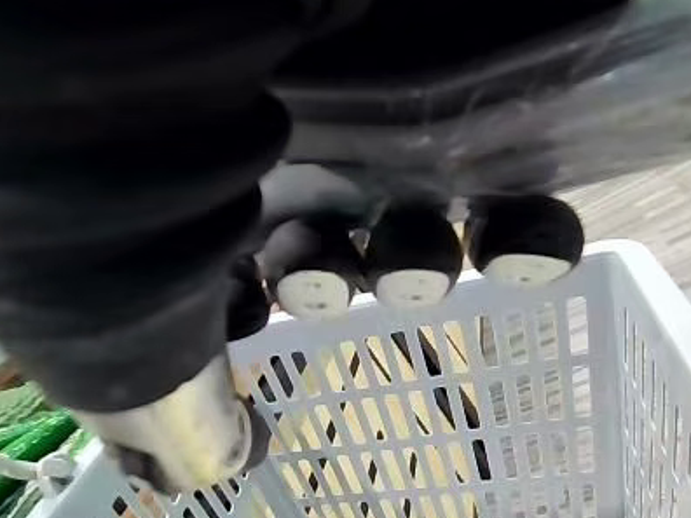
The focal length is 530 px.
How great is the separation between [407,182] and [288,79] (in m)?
0.029

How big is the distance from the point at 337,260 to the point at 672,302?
6.06 inches

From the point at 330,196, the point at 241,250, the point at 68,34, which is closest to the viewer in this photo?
the point at 68,34

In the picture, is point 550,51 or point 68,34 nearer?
point 68,34

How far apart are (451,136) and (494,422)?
26.0cm

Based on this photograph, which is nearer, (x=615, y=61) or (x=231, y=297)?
(x=615, y=61)

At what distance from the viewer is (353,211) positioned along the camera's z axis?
107 mm

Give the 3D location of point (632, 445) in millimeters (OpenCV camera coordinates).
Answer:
(143, 94, 265)

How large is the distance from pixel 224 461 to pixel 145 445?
0.060ft

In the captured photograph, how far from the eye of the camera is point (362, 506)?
0.355 m

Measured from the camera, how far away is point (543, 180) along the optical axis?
9.5 centimetres

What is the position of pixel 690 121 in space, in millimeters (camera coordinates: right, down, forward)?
(48, -19, 80)

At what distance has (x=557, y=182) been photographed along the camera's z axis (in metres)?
0.096

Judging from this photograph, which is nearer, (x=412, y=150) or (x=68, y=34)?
(x=68, y=34)

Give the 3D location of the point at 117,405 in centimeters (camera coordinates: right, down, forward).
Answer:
(-3.4, 2.2, 7.4)

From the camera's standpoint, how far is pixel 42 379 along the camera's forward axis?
0.225 feet

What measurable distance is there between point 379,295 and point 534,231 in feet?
0.108

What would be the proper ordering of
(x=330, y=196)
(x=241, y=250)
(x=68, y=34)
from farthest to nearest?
(x=330, y=196) > (x=241, y=250) > (x=68, y=34)

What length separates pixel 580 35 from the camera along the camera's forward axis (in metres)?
0.076

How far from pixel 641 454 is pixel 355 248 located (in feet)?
0.714

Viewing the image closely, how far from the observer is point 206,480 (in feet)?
0.315

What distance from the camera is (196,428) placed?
0.086 metres

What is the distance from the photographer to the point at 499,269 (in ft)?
0.350
